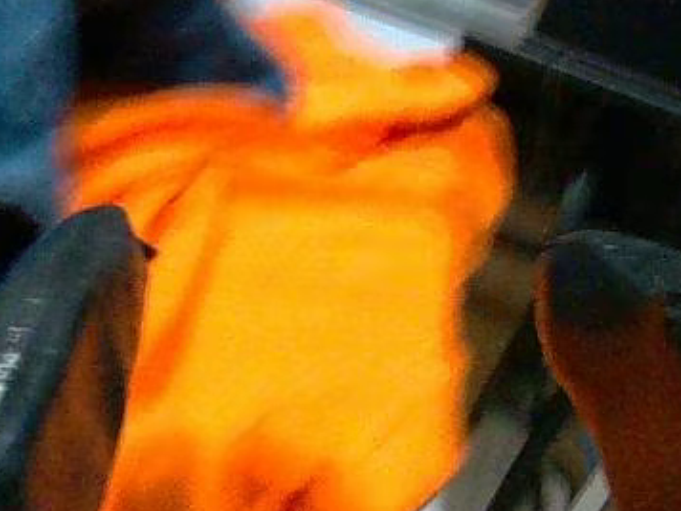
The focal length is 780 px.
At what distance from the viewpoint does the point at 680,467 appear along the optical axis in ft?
0.25

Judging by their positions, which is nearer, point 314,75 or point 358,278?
point 358,278

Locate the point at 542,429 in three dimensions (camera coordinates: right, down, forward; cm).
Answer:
(28.2, 24.1, 112.1)

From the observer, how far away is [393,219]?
0.34 metres

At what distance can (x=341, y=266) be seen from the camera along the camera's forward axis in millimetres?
290

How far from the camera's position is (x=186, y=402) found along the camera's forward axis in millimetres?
193

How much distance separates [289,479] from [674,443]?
104 millimetres

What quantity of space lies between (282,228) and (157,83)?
0.10m

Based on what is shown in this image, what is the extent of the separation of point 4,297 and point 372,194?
0.28 m

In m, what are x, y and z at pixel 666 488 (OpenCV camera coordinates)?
(0.032, 0.023, 0.080)

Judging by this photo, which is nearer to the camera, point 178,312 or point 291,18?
point 178,312

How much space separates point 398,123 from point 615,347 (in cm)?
32.6

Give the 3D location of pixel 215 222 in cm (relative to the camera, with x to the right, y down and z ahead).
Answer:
(-4.5, -1.2, 27.3)

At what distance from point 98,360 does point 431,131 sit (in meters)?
0.37

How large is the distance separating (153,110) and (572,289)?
0.24 meters

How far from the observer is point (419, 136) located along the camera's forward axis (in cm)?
42.2

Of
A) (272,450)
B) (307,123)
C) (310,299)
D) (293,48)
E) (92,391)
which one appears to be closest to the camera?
(92,391)

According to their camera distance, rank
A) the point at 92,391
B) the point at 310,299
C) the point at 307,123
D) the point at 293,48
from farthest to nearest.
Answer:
the point at 293,48, the point at 307,123, the point at 310,299, the point at 92,391

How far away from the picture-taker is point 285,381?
8.76 inches

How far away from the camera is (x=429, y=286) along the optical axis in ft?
0.98

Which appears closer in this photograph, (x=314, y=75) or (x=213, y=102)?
(x=213, y=102)

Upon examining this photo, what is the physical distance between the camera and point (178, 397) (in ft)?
0.64

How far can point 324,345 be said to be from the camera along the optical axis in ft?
0.81
